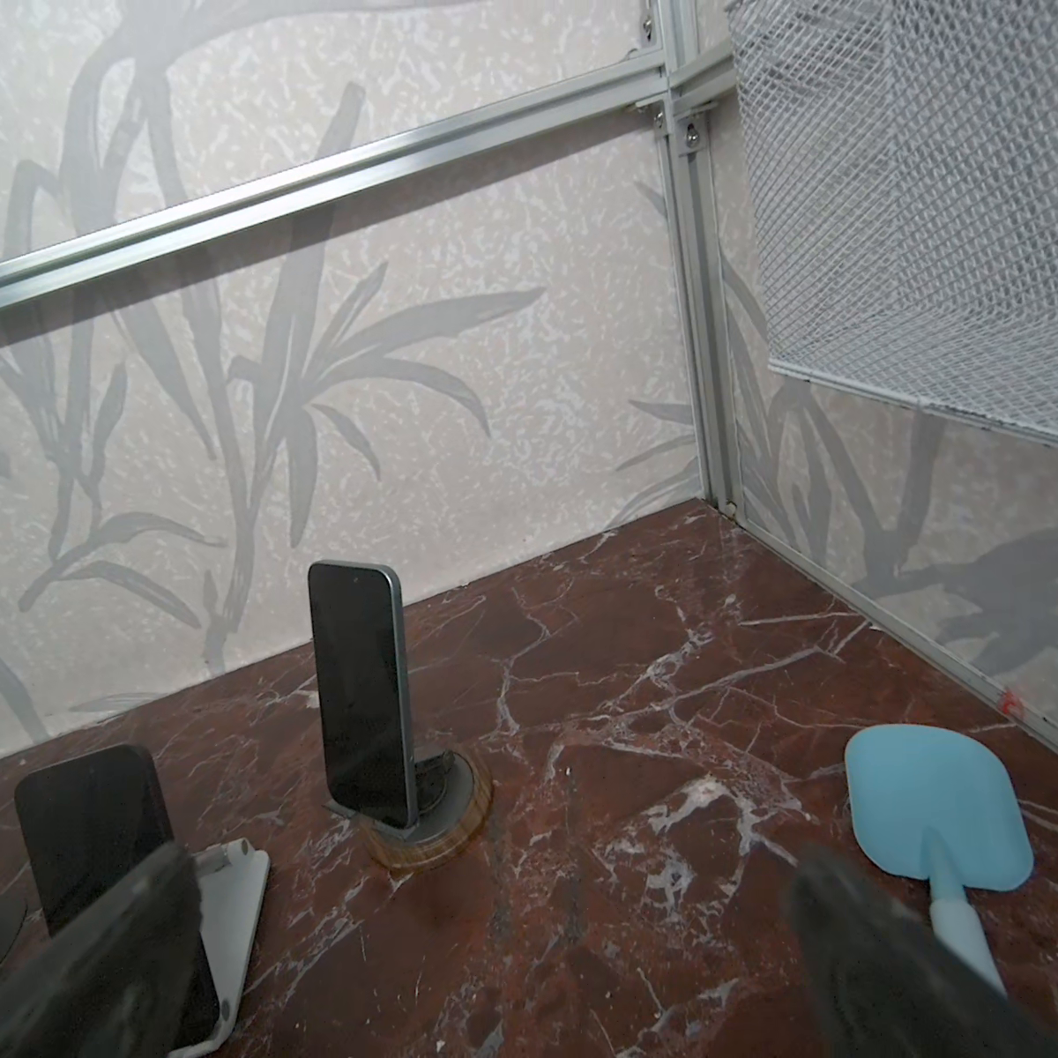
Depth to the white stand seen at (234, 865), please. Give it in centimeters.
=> About 39.6 cm.
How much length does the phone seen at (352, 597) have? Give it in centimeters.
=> I'd guess 14.5 cm.
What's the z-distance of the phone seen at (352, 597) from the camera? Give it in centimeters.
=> Approximately 34.3 cm.
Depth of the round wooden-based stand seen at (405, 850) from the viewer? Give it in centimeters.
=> It's roughly 37.5 cm from the lens.
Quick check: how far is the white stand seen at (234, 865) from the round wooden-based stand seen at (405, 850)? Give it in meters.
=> Approximately 0.119 m.
